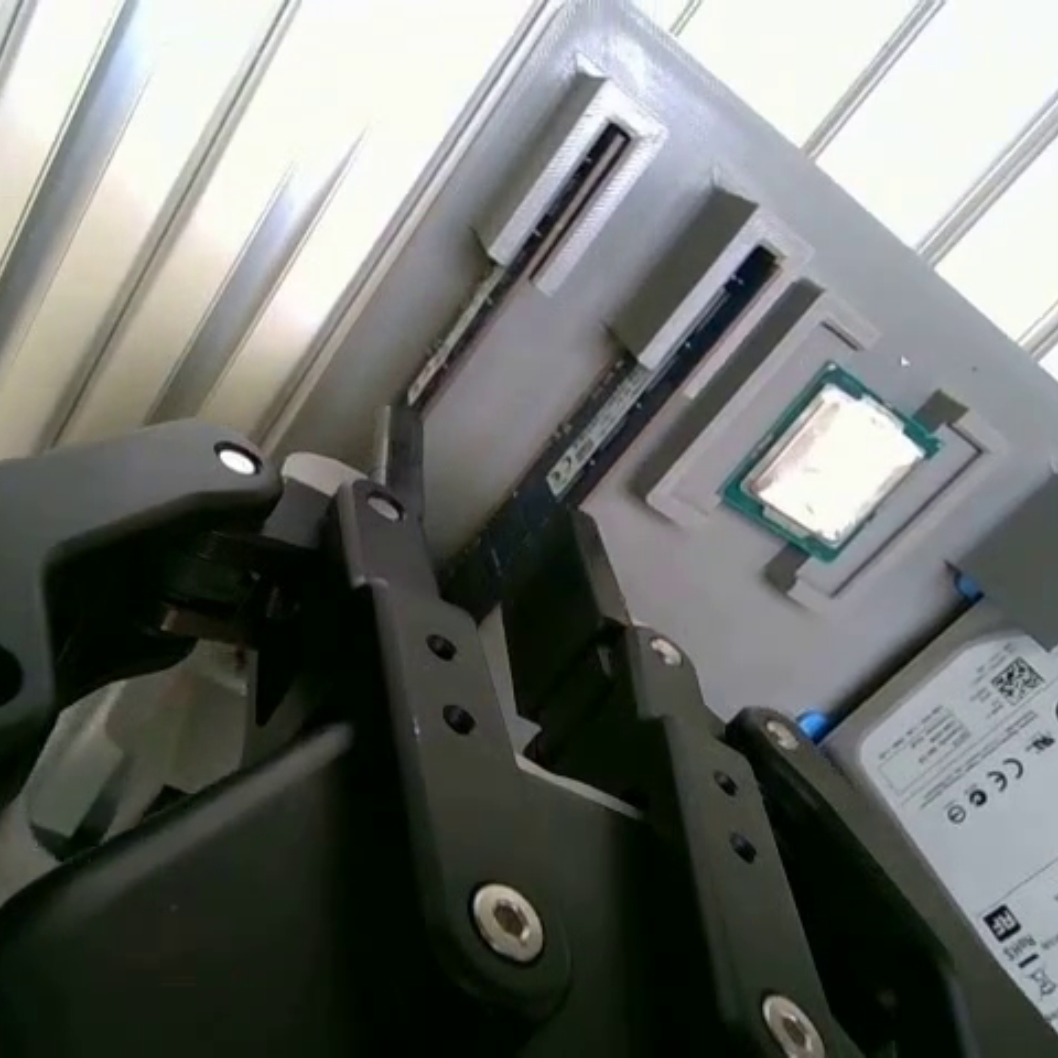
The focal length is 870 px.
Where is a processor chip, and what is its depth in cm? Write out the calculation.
Pixel: (843, 450)
Endpoints: (777, 530), (884, 404)
Apparent span = √((884 - 777)² + (530 - 404)²) = 165 px
True span ≈ 3.6 cm
Distance = focal length × true span / apparent span = 870 × 3.6 / 165 = 19.0 cm
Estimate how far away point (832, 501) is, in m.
0.199
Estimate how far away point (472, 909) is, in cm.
6.2
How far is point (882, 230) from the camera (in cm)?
18.3
